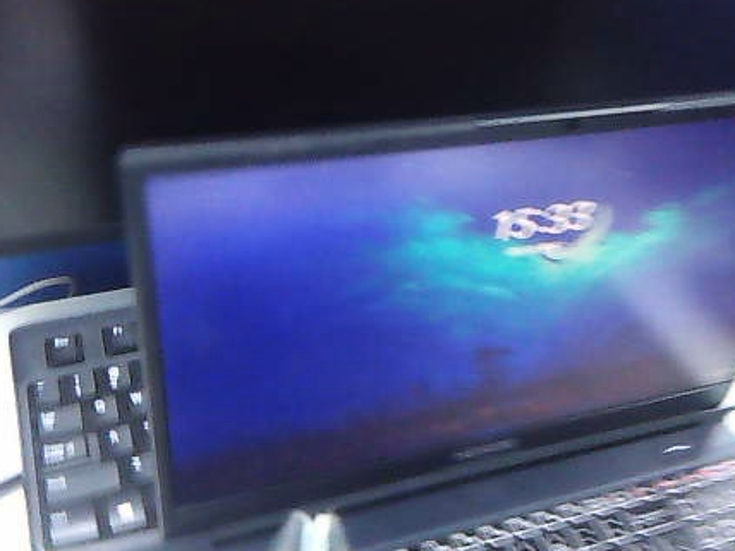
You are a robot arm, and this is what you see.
The fingertips would draw level with the lid at (497, 296) after a forward move of 9.8 inches.
In the pointing direction, the distance still to close between the jaws and the separate black keyboard at (85, 433) is 10.1 inches.
For the fingers to line up with the lid at (497, 296), the hand should shift 2.3 inches right.
Seen from the wrist camera, the separate black keyboard at (85, 433) is offset from the fingertips by 6.4 inches left.
